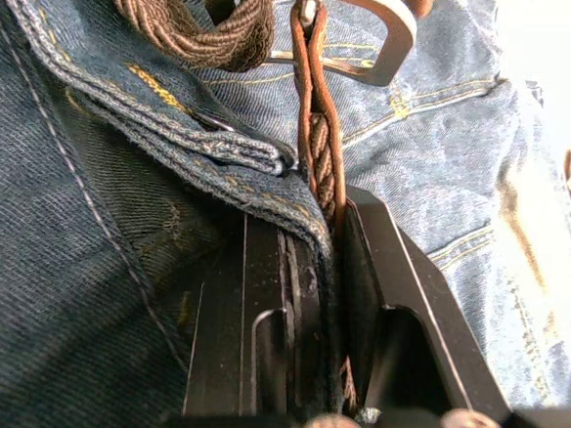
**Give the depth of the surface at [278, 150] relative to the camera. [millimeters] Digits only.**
84

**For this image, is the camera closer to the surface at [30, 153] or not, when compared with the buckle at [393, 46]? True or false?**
true

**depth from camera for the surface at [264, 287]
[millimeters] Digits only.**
62

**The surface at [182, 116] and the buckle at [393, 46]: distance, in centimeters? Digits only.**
6

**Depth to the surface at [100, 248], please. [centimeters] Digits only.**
9

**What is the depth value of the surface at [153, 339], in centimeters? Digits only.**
9

